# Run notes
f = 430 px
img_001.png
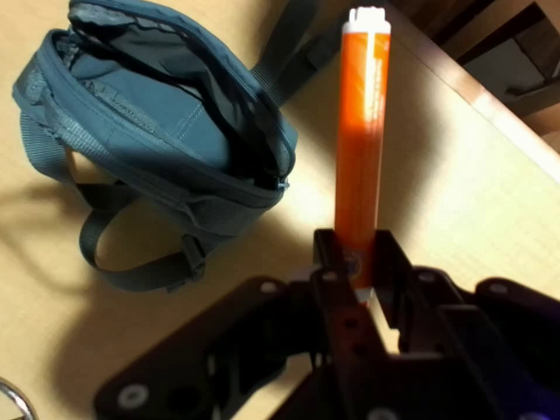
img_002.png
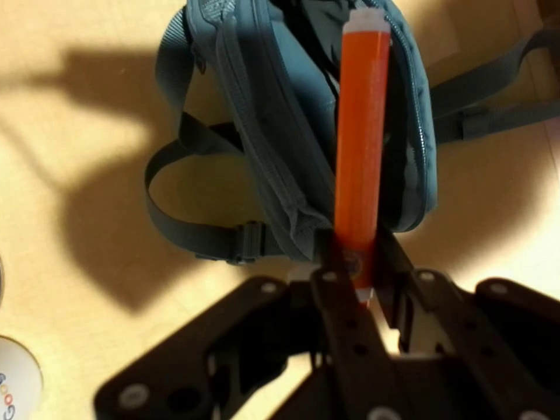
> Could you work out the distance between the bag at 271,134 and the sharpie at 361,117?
8.6 cm.
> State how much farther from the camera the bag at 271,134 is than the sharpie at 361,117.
8.0 cm.
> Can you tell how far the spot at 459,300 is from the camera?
11.2 cm.
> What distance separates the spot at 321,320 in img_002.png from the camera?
10.1 cm.
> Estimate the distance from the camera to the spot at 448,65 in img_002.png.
34.9 cm.
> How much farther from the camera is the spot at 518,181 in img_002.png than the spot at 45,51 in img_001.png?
9.2 cm.
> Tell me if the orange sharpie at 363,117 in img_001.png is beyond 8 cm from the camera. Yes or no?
Yes.
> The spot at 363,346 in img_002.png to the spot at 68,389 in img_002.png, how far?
40.3 cm.
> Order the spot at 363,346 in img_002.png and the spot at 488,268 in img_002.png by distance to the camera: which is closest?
The spot at 363,346 in img_002.png.
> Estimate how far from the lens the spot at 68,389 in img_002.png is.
40.0 cm.
